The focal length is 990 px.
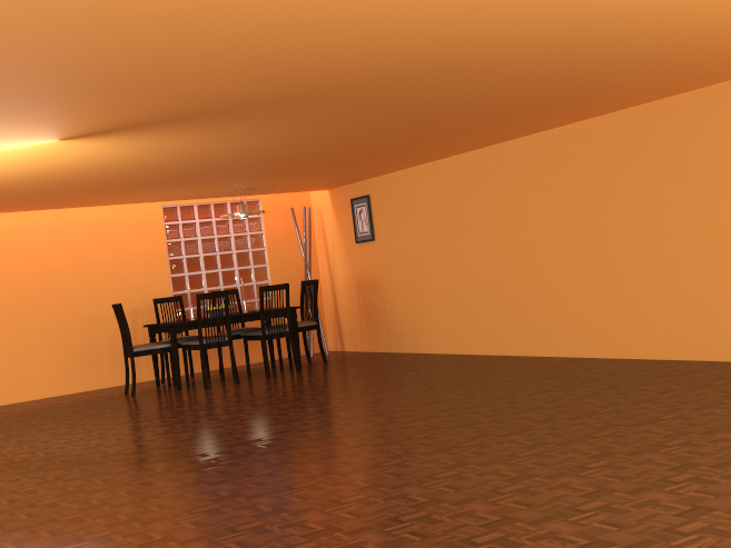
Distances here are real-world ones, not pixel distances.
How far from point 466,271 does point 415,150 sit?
51.0 inches

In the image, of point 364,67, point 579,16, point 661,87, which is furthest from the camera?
point 661,87

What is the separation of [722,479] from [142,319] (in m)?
7.35

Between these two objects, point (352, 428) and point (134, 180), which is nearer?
point (352, 428)

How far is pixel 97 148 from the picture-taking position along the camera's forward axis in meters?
5.69

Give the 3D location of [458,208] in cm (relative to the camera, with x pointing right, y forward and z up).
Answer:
(80, 841, 56)

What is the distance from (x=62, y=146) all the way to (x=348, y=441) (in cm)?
227

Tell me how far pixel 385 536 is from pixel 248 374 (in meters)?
5.94

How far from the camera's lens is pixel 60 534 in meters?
3.74

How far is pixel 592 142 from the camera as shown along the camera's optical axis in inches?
273

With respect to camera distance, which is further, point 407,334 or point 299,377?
point 407,334

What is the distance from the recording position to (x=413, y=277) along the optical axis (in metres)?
9.16

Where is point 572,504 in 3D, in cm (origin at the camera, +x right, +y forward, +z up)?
(68, 323, -76)

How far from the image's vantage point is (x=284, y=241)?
10600mm

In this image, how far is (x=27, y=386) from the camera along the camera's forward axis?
30.3 feet

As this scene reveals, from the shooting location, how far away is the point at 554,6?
3.54 m

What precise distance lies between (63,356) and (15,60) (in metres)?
6.34

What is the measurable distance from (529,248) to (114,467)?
3.83m

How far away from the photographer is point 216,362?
1015 centimetres

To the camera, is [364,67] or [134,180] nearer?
[364,67]

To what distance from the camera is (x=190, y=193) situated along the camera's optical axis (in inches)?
357

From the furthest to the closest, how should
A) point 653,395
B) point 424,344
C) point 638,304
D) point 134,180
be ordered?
1. point 424,344
2. point 134,180
3. point 638,304
4. point 653,395

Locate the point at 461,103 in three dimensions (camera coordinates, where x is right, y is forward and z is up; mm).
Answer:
(545, 5582, 968)
